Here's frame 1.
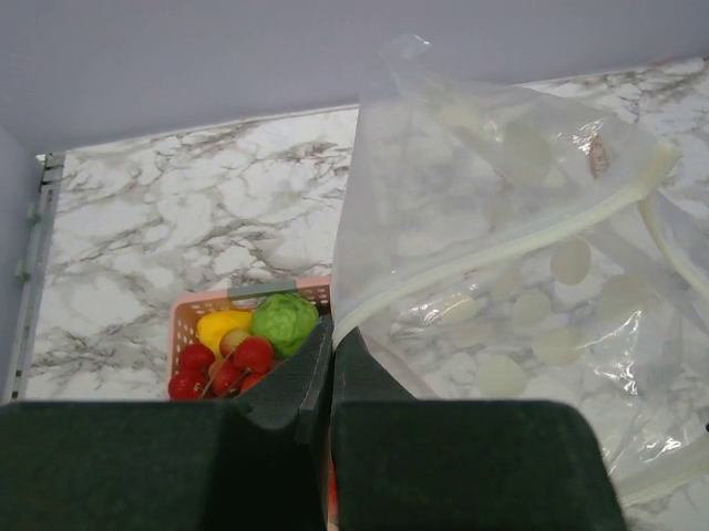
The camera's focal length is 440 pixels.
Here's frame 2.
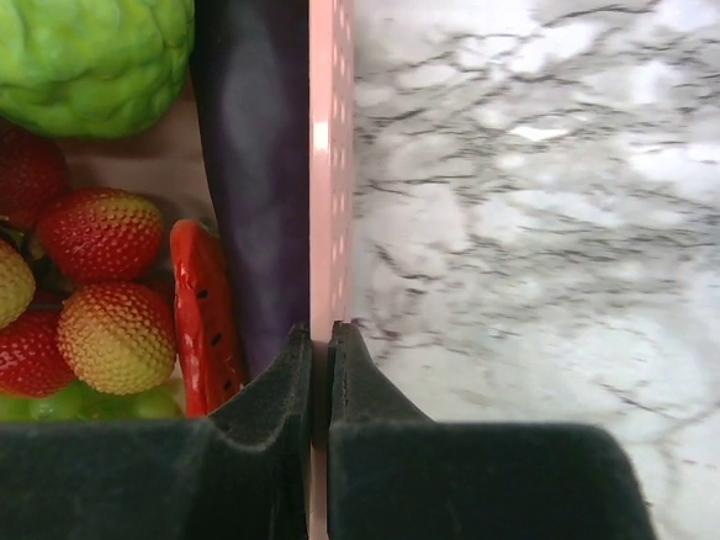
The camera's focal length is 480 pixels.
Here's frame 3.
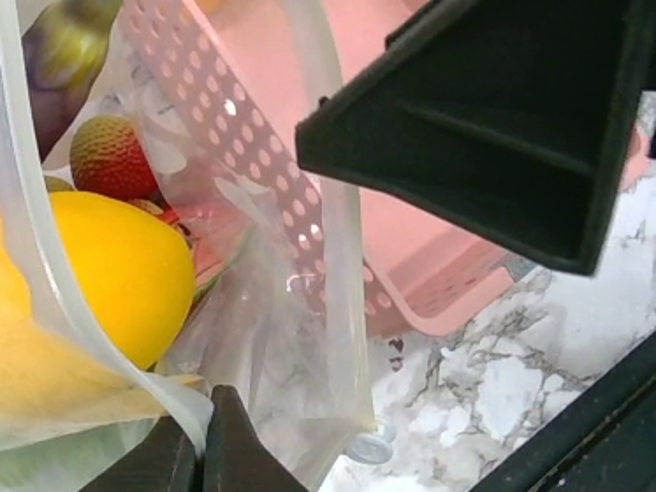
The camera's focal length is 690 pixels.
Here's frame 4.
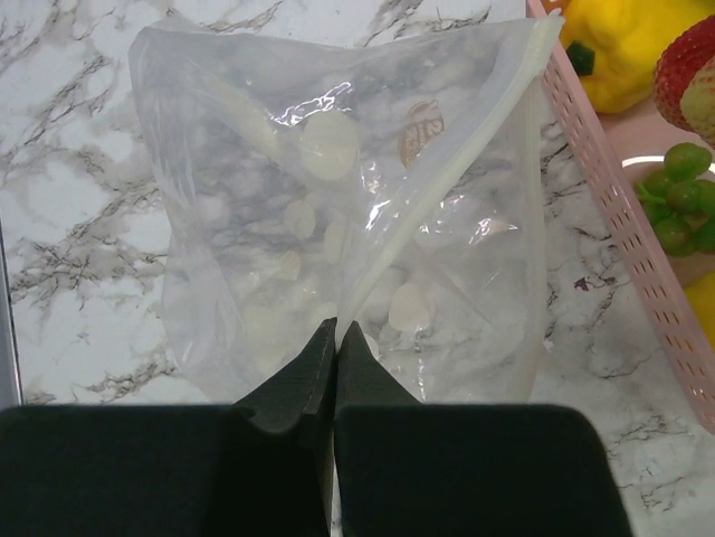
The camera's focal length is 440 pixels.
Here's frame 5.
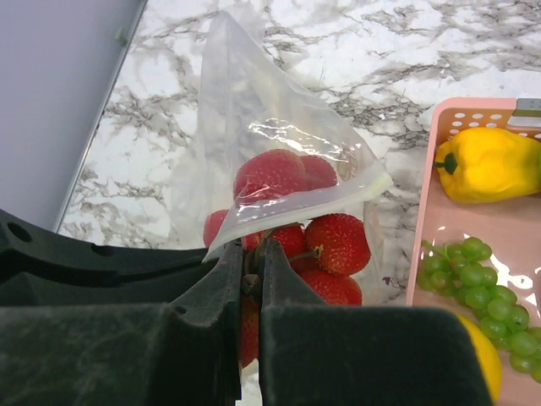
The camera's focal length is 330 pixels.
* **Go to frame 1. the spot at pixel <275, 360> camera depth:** 46.8 centimeters
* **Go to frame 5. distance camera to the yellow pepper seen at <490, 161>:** 29.3 centimeters
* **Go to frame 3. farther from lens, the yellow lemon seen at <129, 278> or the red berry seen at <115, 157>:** the red berry
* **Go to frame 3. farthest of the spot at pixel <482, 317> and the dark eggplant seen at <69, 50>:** the spot at pixel <482, 317>
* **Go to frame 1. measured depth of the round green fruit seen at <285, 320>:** 45.6 centimeters
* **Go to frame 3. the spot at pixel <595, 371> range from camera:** 46.8 centimeters
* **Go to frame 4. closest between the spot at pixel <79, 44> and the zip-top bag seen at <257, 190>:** the zip-top bag seen at <257, 190>
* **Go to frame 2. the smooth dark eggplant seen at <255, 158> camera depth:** 15.1 centimeters
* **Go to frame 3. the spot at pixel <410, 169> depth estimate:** 17.0 centimeters
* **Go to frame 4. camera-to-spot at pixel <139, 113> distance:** 40.8 centimeters
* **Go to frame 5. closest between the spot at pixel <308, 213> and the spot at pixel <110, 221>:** the spot at pixel <308, 213>
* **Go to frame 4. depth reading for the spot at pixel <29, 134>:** 45.2 centimeters
